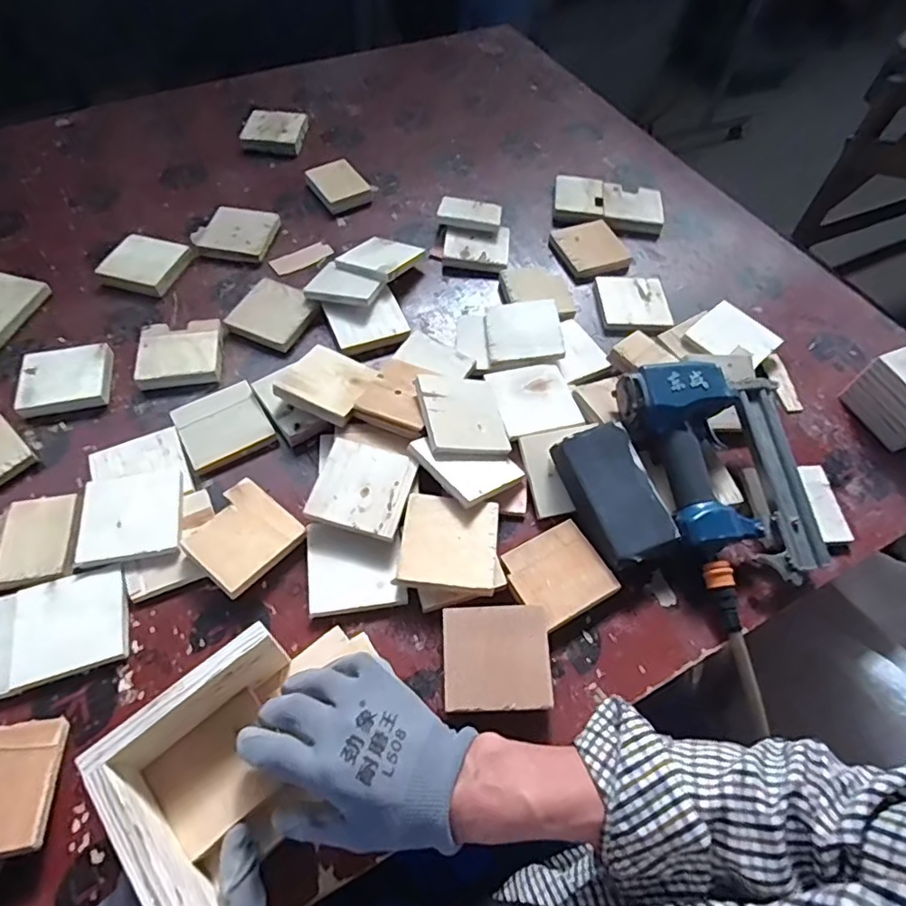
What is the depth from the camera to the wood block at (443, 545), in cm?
55.5
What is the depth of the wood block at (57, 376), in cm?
66.3
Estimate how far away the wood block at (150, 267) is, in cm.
76.4
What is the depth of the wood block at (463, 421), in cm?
61.5
